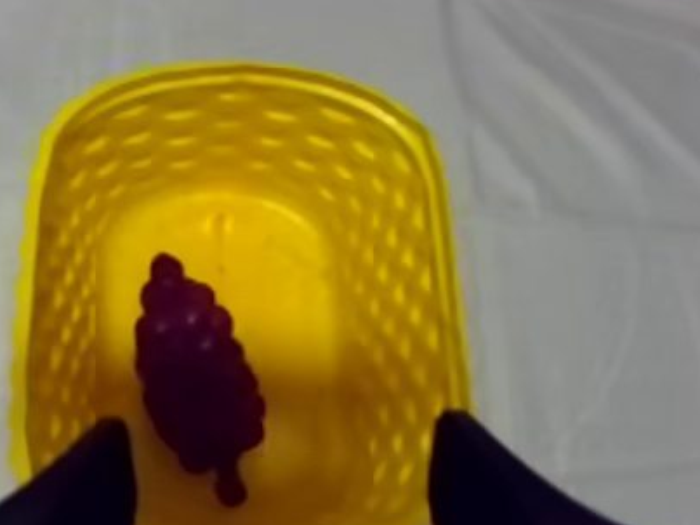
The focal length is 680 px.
camera to the basket located at (x=226, y=84) distance pls
Roughly is fine. Answer: About 293 mm
The surface at (x=171, y=35) and the surface at (x=638, y=61): which one is nearer to the camera? Answer: The surface at (x=171, y=35)
distance the surface at (x=638, y=61) and the basket located at (x=226, y=84)
Roughly is fine. Answer: About 371 mm
